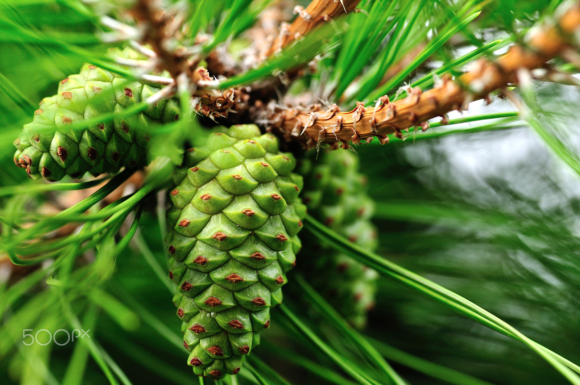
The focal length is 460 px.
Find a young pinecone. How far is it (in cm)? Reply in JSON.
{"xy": [231, 243], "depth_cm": 10.0}
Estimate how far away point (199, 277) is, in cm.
10.2
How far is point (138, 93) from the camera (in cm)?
10.2
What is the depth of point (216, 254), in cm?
10.1
